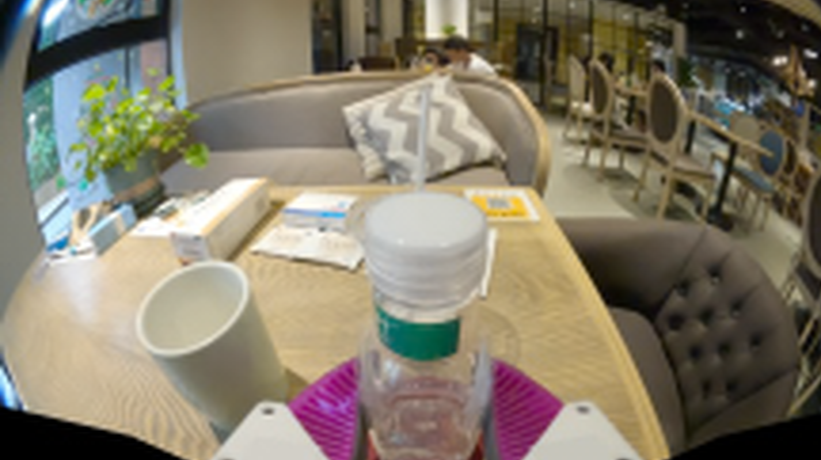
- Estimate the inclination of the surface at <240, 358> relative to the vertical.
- 2 degrees
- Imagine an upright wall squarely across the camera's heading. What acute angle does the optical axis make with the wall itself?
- 59 degrees
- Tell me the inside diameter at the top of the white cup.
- 0.08 m
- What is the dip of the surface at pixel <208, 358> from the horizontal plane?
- 90 degrees
